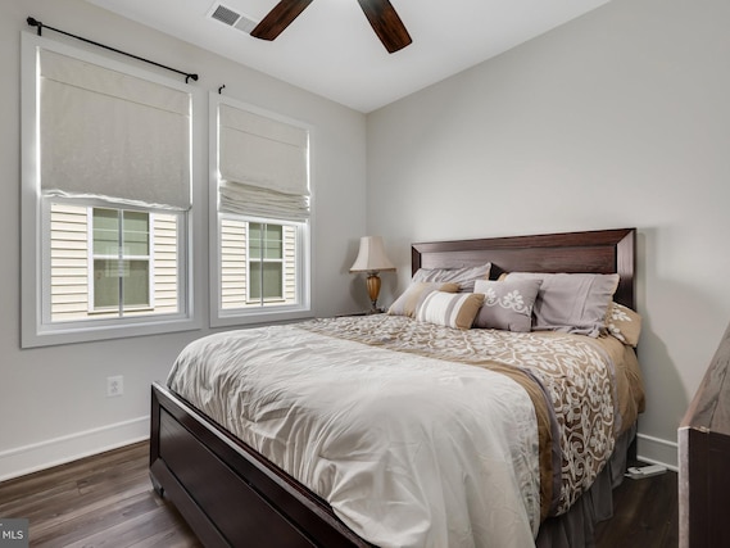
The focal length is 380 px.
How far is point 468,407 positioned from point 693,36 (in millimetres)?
2519

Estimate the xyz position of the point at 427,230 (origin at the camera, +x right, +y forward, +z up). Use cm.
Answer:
(58, 349, 40)

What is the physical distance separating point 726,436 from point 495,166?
2772 millimetres

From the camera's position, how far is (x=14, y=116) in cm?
204

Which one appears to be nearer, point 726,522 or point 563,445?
point 726,522

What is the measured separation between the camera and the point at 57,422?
7.14 ft

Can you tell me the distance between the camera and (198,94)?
277 centimetres

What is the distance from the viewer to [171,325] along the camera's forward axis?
2.65 m

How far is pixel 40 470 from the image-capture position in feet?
6.84

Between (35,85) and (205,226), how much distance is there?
4.08 feet

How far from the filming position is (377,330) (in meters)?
2.19

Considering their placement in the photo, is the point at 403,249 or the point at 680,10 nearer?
the point at 680,10

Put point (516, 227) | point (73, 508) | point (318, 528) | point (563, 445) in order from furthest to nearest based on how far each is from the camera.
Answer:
point (516, 227) > point (73, 508) > point (563, 445) > point (318, 528)

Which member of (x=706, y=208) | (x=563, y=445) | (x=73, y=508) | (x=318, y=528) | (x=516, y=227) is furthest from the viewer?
(x=516, y=227)

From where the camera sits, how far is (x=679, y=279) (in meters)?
2.18

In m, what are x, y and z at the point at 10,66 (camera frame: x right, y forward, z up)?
(-1.99, 2.03, 1.17)

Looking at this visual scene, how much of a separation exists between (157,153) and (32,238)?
917mm

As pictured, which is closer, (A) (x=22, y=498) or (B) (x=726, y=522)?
(B) (x=726, y=522)

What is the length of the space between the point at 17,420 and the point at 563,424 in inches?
109

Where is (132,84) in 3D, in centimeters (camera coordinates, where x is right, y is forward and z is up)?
(-156, 246, 127)

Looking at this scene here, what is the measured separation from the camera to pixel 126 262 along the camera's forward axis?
2548 millimetres

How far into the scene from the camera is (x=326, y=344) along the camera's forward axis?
1721 mm

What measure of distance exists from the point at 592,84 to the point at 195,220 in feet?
9.44
